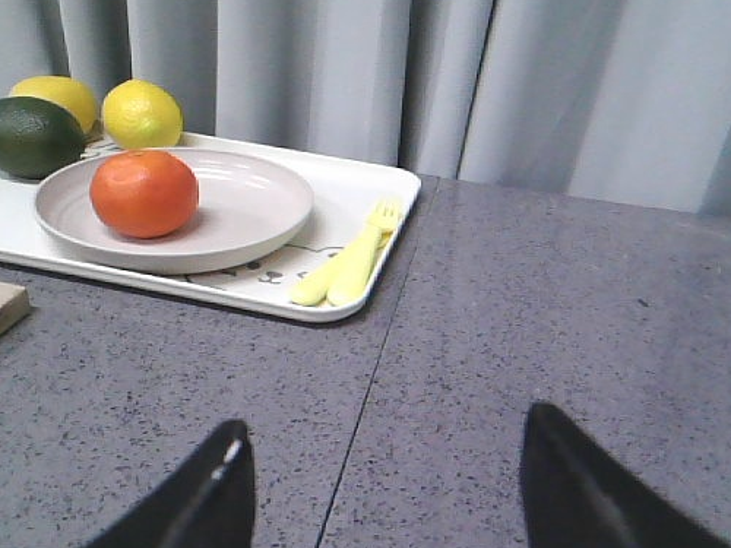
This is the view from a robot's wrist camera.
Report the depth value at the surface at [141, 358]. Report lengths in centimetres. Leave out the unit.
41.1
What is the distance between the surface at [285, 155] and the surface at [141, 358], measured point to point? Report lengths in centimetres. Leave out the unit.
33.6
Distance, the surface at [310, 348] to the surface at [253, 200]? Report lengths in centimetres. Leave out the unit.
22.2
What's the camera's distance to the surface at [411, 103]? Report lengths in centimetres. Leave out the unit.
69.6
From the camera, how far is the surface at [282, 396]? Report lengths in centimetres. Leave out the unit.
38.7
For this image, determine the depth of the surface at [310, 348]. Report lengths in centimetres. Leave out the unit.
42.7
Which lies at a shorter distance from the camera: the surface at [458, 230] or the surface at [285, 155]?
surface at [458, 230]
